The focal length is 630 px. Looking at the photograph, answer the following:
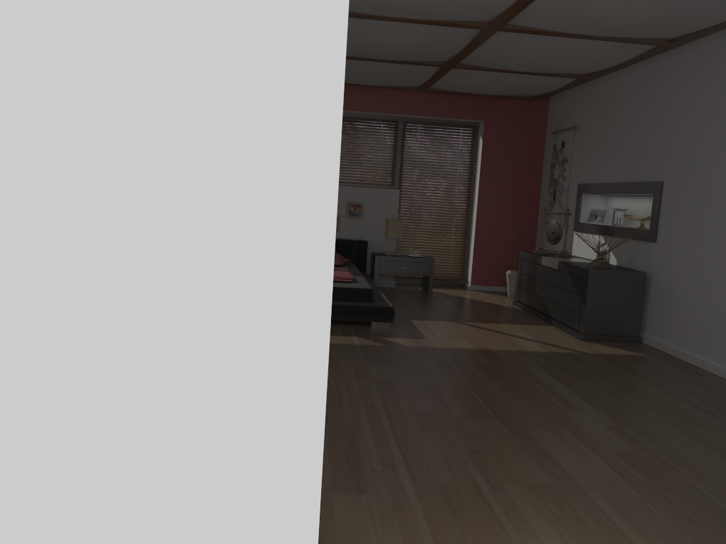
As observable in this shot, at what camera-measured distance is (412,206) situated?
7.92m

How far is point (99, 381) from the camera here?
130 centimetres

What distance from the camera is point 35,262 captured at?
1.26 metres

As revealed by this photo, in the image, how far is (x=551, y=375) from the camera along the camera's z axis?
4150 mm

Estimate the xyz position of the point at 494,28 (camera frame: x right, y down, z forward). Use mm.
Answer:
(956, -1771, 4573)

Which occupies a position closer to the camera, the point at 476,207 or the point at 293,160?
the point at 293,160

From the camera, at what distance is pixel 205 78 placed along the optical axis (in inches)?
48.9

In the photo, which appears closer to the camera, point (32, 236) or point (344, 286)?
point (32, 236)

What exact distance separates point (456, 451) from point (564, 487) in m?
0.48

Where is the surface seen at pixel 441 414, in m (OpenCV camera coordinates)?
(0.40, 0.74, 3.24)

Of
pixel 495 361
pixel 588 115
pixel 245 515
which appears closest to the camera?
pixel 245 515

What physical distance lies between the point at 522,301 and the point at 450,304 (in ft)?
2.55

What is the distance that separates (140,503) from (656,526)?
1.79 m

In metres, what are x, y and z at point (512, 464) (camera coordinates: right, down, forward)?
(0.64, 0.82, 2.68)

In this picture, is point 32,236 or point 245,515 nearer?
point 32,236

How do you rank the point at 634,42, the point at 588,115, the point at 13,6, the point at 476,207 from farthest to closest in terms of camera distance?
1. the point at 476,207
2. the point at 588,115
3. the point at 634,42
4. the point at 13,6

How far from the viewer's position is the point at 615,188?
5.98 m

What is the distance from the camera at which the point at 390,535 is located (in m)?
2.05

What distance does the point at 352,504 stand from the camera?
7.36 ft

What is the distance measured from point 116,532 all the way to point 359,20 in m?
4.07

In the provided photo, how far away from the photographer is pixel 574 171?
6935 millimetres

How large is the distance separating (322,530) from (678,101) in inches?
181

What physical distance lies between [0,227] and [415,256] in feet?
20.7
